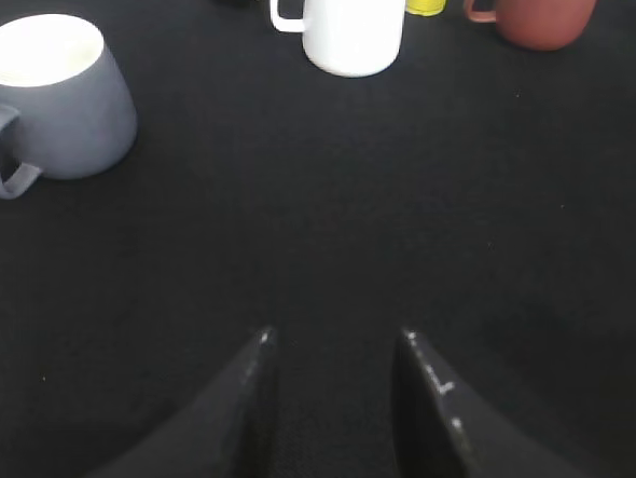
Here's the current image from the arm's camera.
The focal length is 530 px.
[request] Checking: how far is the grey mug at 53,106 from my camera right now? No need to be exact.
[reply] 31 cm
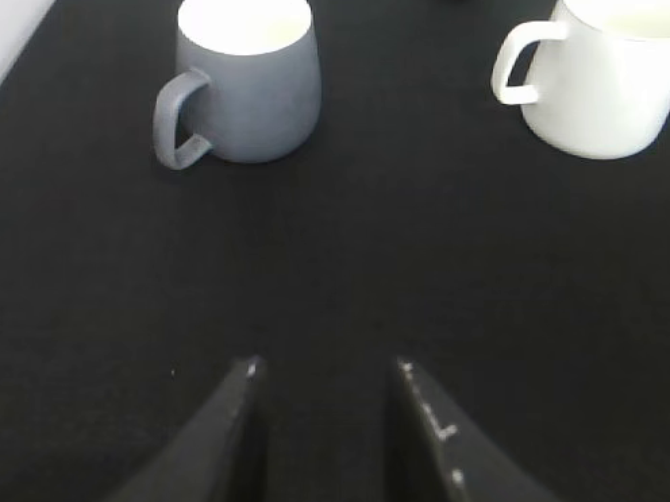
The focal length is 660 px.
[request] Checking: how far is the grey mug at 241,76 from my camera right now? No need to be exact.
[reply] 35 cm
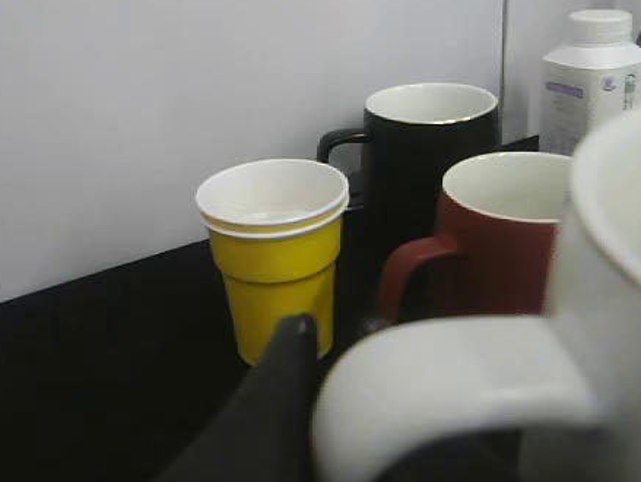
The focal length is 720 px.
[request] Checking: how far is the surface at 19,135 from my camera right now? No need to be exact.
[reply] 39 cm
